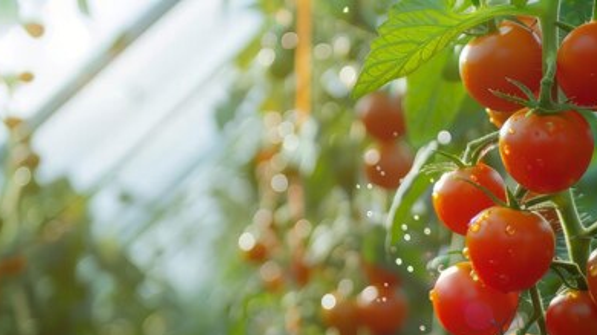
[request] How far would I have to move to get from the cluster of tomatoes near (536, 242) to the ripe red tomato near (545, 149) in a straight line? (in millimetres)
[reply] 32 mm
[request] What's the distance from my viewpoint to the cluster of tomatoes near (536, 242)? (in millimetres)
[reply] 513 mm
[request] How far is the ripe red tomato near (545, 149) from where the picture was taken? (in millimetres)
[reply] 504 mm
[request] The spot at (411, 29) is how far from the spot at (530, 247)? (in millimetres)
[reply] 88 mm
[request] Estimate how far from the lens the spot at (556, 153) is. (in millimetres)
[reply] 506 mm
